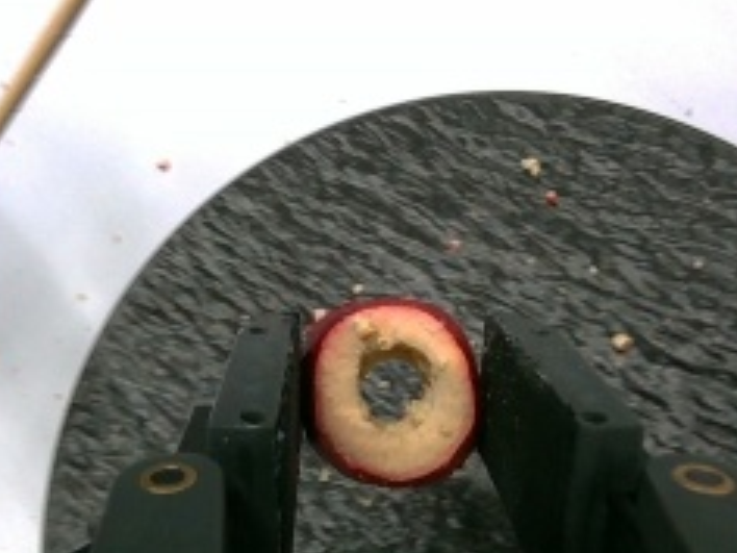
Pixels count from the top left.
Width of the cored fruit slice at x=404, y=451 please. Tell me briefly.

Around 0.021m, I'd say.

What's the depth to the cored fruit slice at x=404, y=451? Tell me briefly.

Around 0.084m.

